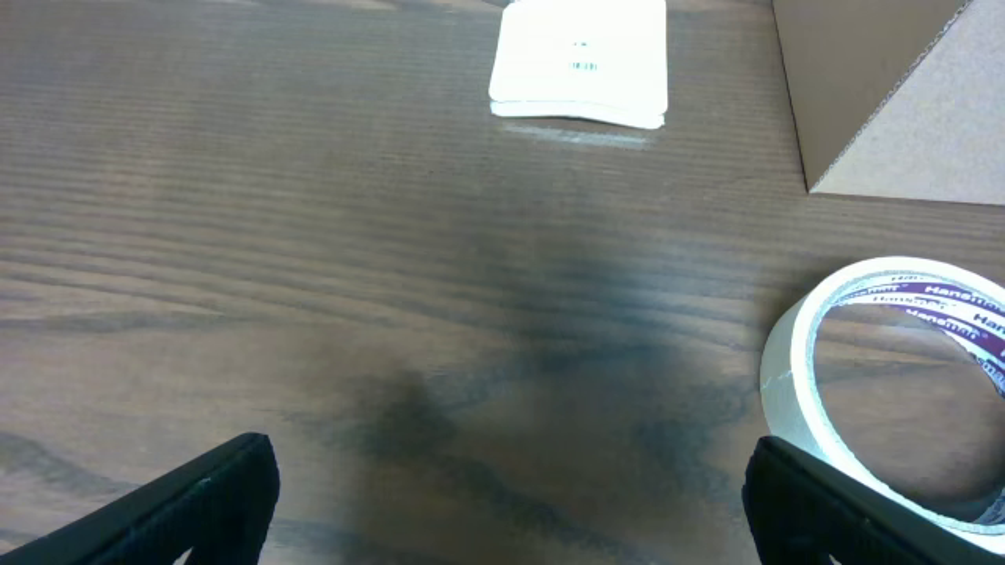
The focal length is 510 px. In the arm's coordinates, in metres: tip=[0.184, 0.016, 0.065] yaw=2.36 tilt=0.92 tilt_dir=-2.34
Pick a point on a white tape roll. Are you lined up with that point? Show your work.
White tape roll: at (927, 287)
Spot straight below the gripper: (508, 495)
Offset right in the image ≈ 0.144 m
Offset up in the image ≈ 0.065 m
Image right, in the arm's axes = (cos(yaw), sin(yaw)) = (cos(2.36), sin(2.36)) = (-0.710, 0.704)
Image up, in the arm's axes = (-sin(yaw), cos(yaw)) = (-0.704, -0.710)
Move = offset right × image right + offset up × image up = 0.144 × (-0.710, 0.704) + 0.065 × (-0.704, -0.710) = (-0.148, 0.055) m
Target = tip + move = (0.184, 0.016) + (-0.148, 0.055) = (0.036, 0.071) m
Length of the move = √((-0.148)² + 0.055²) = 0.158 m
Lined up (within 0.02 m)? 0.158 ≥ 0.02, so no
